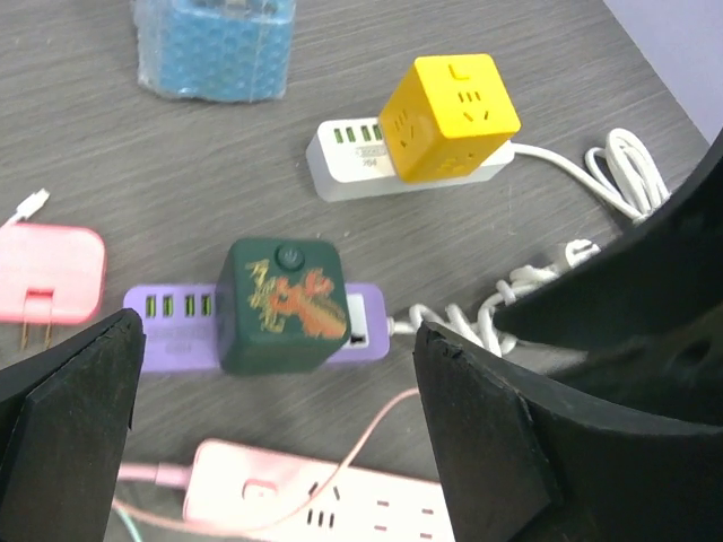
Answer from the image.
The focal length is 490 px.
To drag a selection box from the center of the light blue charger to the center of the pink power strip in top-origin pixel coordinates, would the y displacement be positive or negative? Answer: positive
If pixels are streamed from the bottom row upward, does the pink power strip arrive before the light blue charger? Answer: yes
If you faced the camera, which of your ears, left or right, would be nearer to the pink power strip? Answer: right
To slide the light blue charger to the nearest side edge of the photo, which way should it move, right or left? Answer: left
